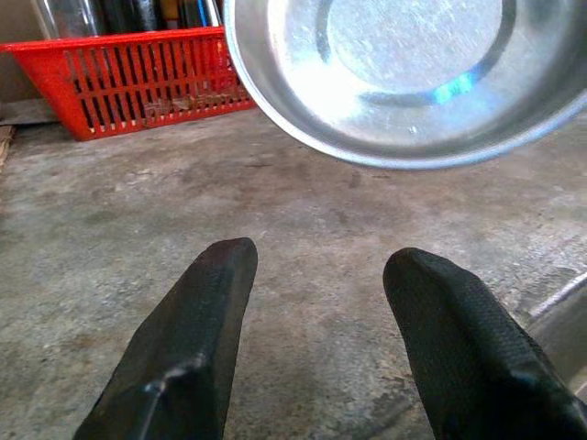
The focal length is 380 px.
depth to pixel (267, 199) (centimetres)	21.0
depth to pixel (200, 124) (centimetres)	37.8
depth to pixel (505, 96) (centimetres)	14.4
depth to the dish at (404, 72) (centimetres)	16.1
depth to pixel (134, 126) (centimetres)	36.8
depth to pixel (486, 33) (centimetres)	15.0
